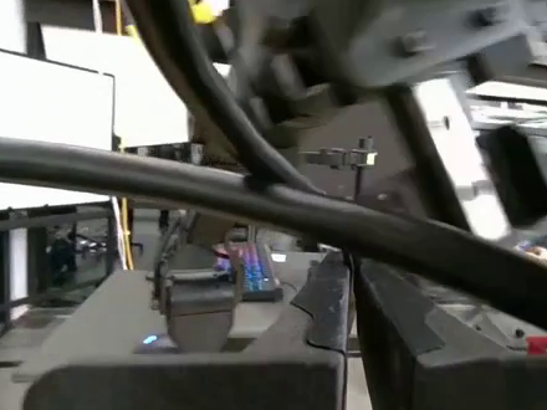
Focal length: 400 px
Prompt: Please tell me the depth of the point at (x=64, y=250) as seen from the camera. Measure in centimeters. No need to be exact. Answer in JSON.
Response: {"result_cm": 323}

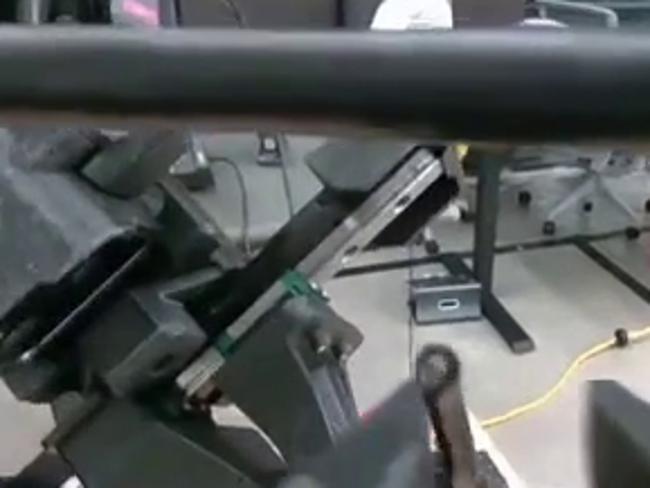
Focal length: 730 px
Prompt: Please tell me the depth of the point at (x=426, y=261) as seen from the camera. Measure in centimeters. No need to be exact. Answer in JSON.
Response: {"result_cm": 307}

